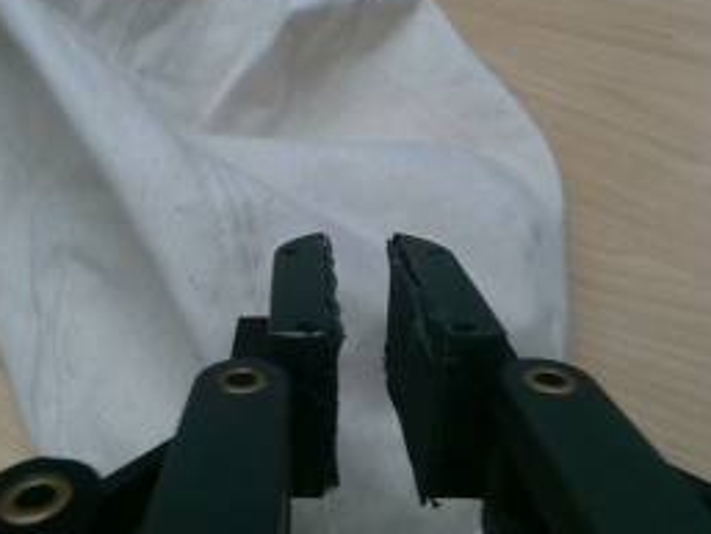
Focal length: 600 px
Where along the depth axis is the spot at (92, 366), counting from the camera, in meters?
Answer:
0.17
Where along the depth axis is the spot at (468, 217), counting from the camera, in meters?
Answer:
0.18
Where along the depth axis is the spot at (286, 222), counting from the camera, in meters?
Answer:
0.16
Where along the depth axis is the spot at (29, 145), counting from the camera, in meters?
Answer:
0.20
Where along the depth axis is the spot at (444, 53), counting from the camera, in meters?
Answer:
0.24
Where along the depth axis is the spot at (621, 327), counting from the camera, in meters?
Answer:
0.21
